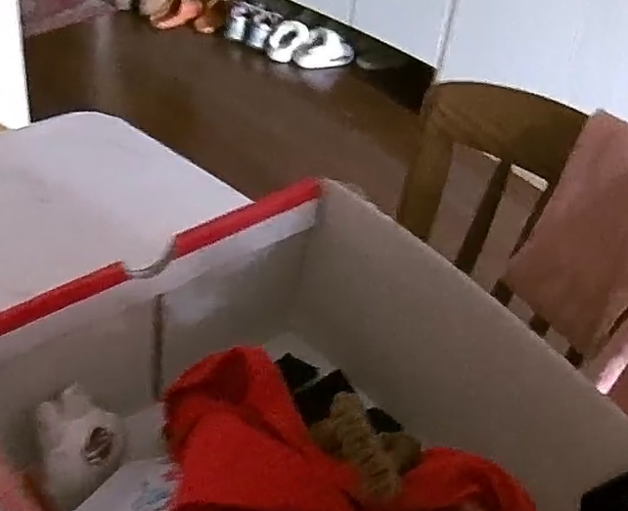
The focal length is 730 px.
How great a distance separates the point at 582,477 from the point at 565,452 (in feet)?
0.046

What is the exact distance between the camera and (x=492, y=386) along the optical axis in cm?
34.2

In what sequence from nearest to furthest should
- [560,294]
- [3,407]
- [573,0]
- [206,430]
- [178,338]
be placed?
[206,430]
[3,407]
[178,338]
[560,294]
[573,0]

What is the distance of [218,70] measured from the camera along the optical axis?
2348mm

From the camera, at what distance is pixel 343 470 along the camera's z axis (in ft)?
0.871

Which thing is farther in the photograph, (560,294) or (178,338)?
(560,294)

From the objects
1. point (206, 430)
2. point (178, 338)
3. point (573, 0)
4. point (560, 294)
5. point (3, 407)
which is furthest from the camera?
point (573, 0)

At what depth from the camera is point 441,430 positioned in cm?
37.7

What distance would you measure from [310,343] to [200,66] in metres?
2.077

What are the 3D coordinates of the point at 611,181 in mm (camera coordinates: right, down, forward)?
(278, -75, 643)

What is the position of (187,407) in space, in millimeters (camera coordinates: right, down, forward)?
(-50, 61, 286)

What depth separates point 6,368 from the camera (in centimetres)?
28.7

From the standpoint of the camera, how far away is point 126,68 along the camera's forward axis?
7.503 ft

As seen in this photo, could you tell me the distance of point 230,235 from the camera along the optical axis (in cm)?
34.7

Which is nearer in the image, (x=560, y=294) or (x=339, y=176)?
(x=560, y=294)

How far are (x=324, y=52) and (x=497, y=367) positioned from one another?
7.189 feet

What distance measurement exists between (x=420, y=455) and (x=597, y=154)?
1.548 feet

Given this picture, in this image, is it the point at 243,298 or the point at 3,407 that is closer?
the point at 3,407

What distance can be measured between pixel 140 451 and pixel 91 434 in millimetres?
39

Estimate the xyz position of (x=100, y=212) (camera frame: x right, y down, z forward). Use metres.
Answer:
(-0.149, -0.032, 0.505)

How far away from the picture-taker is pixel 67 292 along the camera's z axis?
29.0 centimetres

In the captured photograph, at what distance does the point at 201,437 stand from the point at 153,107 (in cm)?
196.7

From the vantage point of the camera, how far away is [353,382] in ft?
1.370
